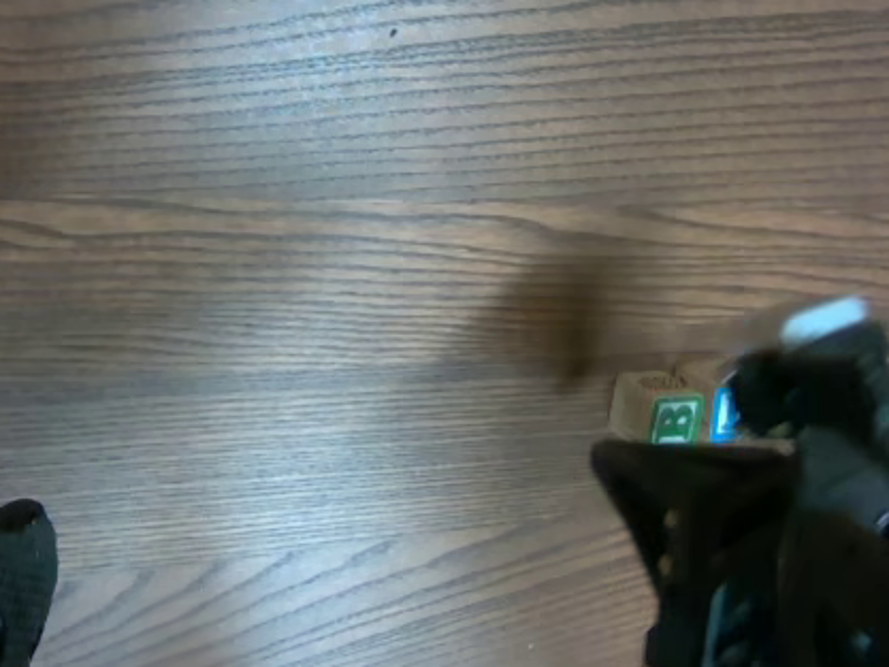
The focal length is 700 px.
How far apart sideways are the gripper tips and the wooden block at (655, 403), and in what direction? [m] 0.120 right
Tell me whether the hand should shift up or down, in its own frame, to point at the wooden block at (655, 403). down
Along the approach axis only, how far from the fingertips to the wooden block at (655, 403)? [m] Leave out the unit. 0.203
